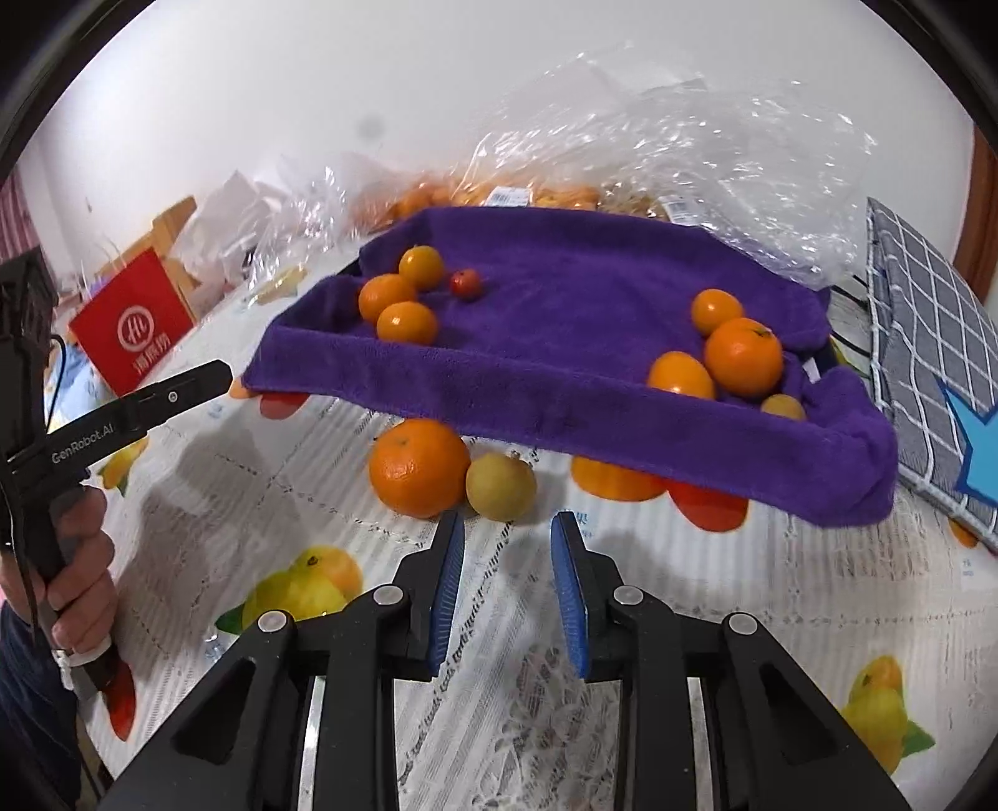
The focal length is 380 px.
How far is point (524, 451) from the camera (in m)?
0.174
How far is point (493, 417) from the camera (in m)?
0.172
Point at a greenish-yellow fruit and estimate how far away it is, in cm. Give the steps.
Position in the image: (500, 485)
Edges: (465, 485), (536, 489)
Apparent span = √((536 − 465)² + (489 − 485)²) = 71 px
Physical span ≈ 2.7 cm
Depth = focal length × physical span ÷ apparent span = 380 × 2.7 ÷ 71 = 14.5 cm
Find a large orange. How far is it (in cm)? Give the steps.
Position in the image: (417, 466)
Edges: (409, 515), (427, 419)
Apparent span = √((427 − 409)² + (515 − 419)²) = 98 px
Physical span ≈ 3.8 cm
Depth = focal length × physical span ÷ apparent span = 380 × 3.8 ÷ 98 = 14.7 cm
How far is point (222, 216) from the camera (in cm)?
41.1
